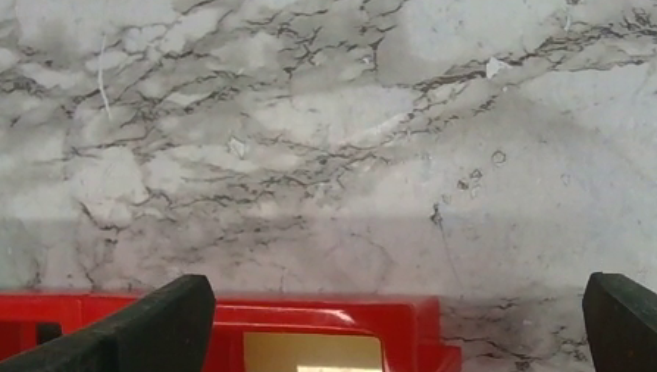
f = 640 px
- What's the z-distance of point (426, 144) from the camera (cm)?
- The depth is 27.0 cm.
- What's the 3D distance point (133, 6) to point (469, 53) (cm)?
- 16.9 cm or so.
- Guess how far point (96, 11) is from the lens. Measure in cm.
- Somewhere near 33.8 cm.
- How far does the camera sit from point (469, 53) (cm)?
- Around 26.3 cm.
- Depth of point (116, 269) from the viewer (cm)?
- 33.1 cm from the camera.
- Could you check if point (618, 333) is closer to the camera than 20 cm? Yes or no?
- yes
